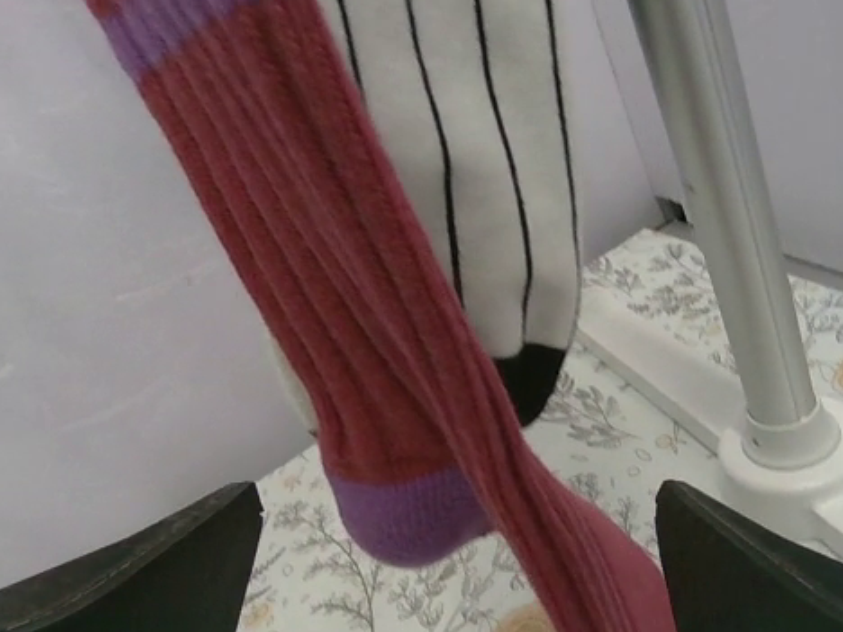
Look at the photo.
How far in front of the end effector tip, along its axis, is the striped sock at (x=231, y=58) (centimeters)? 3.0 cm
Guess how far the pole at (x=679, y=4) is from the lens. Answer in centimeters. 18.1 cm
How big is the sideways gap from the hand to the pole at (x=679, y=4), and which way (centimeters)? right: 5.7 cm
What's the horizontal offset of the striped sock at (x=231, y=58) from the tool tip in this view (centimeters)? left: 3.4 cm
